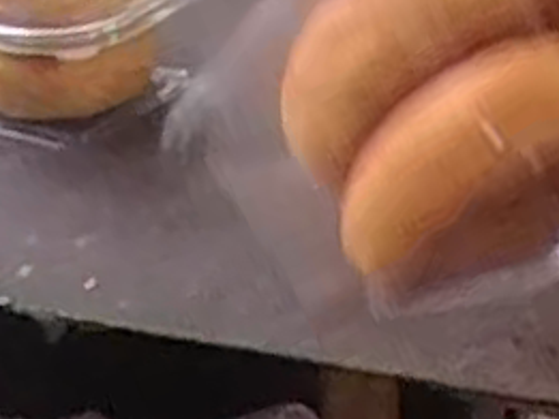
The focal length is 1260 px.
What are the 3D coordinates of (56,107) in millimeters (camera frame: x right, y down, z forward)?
(-107, -49, 610)

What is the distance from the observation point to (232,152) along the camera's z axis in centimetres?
37.6

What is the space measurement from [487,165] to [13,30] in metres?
0.287

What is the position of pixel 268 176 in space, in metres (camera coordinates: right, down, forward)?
(-0.003, -0.010, 0.385)

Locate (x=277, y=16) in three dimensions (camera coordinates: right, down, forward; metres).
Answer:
(-0.001, -0.051, 0.334)

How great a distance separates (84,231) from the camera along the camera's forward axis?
520 mm

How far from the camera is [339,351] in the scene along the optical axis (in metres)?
0.428

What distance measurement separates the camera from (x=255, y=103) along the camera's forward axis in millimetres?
361

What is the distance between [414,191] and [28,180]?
0.268 meters

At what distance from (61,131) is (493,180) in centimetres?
31.8

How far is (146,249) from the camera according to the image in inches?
19.88

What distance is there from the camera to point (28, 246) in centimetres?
51.1

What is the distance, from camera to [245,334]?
44.9 cm

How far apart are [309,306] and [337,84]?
0.338ft

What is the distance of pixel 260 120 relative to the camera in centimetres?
36.8

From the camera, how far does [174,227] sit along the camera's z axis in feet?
1.697
